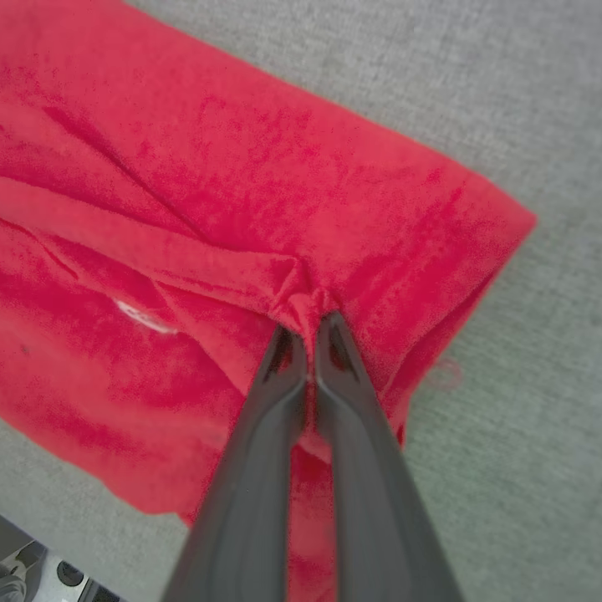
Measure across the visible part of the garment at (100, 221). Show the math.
Actual size ≈ 13.7 cm
Opposite edges: (5, 419), (190, 38)
Size in pixels = √((190 - 5)² + (419 - 38)²) = 424 px
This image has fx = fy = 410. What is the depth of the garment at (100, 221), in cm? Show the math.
Distance from the camera = focal length · actual size / size in pixels = 410 · 13.7 / 424 = 13.2 cm
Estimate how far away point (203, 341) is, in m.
0.113
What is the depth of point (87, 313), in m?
0.126
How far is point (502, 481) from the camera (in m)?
0.109
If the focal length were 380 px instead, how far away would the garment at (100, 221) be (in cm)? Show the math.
Distance from the camera = focal length · actual size / size in pixels = 380 · 13.7 / 424 = 12.3 cm
